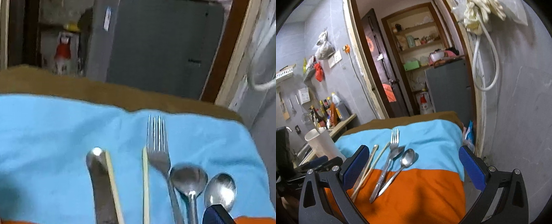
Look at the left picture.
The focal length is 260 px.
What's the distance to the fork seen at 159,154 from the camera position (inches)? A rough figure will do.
10

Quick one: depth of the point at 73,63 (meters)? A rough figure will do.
1.55

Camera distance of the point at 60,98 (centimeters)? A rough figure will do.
28

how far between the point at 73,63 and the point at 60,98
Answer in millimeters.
1344

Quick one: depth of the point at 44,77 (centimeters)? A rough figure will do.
33

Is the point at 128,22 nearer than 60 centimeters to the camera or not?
No

